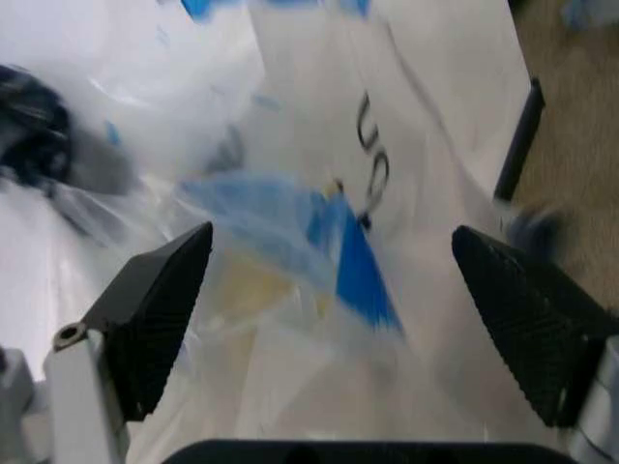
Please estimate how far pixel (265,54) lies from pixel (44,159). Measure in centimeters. 18.0 centimeters
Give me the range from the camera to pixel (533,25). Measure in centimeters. 70.1 centimeters
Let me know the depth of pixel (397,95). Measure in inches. 15.4 inches
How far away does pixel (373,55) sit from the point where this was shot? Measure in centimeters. 36.2 centimeters
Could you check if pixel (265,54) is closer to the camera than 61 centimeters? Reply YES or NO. YES
